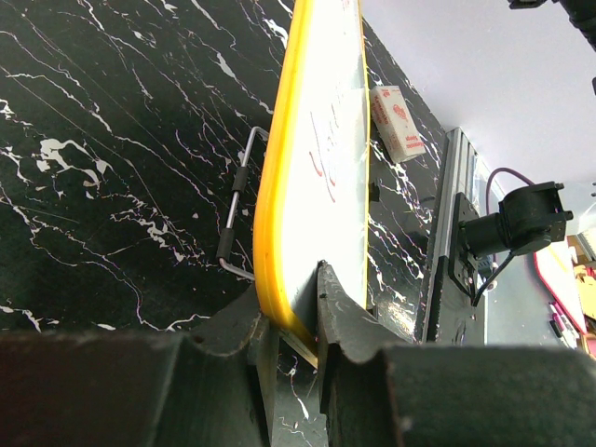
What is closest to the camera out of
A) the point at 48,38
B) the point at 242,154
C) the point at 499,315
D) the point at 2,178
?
the point at 2,178

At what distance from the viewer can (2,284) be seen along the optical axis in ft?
0.625

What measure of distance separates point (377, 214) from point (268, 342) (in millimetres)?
382

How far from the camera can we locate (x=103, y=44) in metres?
0.277

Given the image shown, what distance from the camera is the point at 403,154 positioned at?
20.51 inches

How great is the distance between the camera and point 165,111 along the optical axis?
29.5cm

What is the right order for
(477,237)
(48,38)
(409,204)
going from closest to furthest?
1. (48,38)
2. (409,204)
3. (477,237)

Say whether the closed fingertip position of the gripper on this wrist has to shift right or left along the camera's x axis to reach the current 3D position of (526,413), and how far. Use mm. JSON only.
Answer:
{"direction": "right", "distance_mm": 21}

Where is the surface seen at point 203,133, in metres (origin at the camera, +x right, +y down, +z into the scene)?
(-0.083, -0.081, 0.315)

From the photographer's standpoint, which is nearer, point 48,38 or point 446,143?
point 48,38

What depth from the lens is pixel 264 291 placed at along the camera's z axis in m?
0.092

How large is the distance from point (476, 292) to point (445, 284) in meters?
0.099

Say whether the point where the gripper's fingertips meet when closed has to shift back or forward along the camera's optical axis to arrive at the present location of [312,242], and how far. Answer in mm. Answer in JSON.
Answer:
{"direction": "back", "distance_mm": 19}

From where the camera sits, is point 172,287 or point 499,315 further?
point 499,315

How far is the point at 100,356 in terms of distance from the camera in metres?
0.033

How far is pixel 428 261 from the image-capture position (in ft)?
1.693

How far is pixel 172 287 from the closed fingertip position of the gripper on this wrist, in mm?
136

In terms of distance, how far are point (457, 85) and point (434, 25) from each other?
0.128 metres

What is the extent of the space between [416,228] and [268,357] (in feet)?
1.497

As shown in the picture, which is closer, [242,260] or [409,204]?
[242,260]

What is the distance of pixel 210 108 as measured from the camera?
329 mm

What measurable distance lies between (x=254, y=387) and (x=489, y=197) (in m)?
0.833

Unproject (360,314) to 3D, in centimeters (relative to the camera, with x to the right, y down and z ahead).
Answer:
(1.6, 2.3, 9.5)

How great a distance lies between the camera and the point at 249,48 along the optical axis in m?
0.395

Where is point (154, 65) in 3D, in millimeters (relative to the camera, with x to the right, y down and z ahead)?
(-122, -135, 302)

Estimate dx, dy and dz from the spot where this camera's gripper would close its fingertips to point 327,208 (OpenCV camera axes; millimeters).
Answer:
(14, -28, 11)

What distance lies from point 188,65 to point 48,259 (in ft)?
0.686
